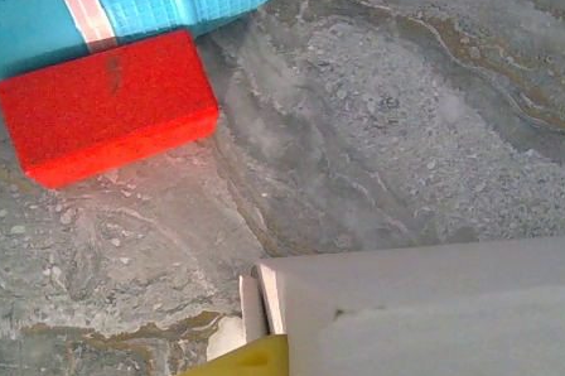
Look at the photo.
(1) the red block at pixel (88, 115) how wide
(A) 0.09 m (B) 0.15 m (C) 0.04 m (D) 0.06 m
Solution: (C) 0.04 m
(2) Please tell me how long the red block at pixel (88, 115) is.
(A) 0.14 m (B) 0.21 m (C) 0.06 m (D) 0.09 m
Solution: (C) 0.06 m
